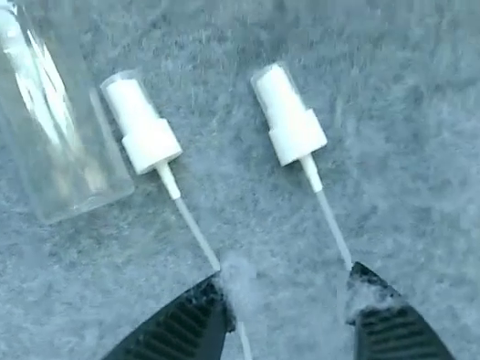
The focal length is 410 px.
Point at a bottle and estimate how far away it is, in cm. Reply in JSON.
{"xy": [45, 100], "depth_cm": 19.3}
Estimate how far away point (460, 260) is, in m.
0.211
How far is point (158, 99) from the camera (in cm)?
19.4
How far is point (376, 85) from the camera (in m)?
0.196
